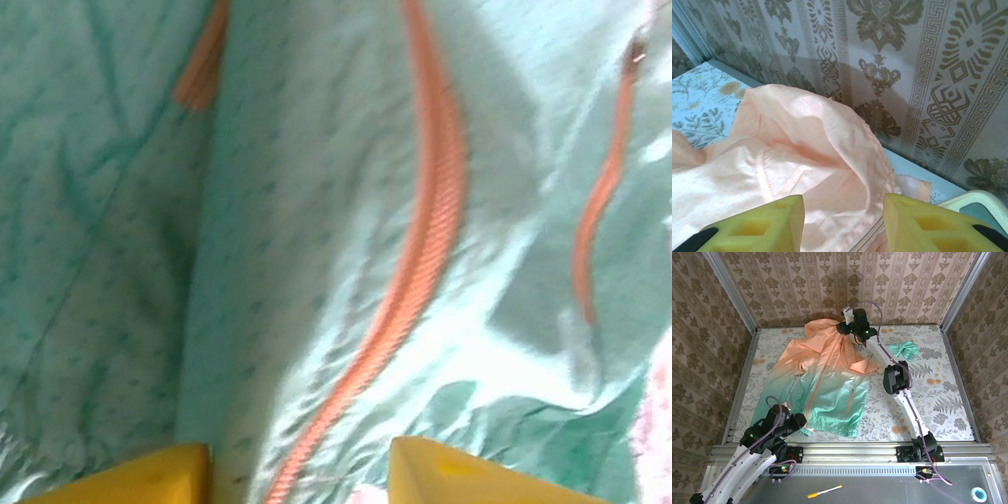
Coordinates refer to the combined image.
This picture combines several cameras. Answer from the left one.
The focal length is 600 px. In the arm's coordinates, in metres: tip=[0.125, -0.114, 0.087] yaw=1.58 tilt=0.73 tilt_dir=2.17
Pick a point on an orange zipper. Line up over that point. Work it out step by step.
Orange zipper: pixel (426, 204)
Going straight down, the gripper lands at: (263, 447)
Error right in the image ≈ 0.047 m
Error up in the image ≈ 0.042 m
Image right, in the arm's axes = (cos(yaw), sin(yaw)) = (cos(1.58), sin(1.58)) = (-0.009, 1.000)
Image up, in the arm's axes = (-sin(yaw), cos(yaw)) = (-1.000, -0.009)
Move = error right * image right + error up * image up = 0.047 * (-0.009, 1.000) + 0.042 * (-1.000, -0.009) = (-0.042, 0.047) m
Goal = tip + move = (0.125, -0.114) + (-0.042, 0.047) = (0.083, -0.067) m
Length of the move = sqrt((-0.042)^2 + 0.047^2) = 0.063 m
Lined up to begin with (within 0.02 m)? 0.063 >= 0.02, so no
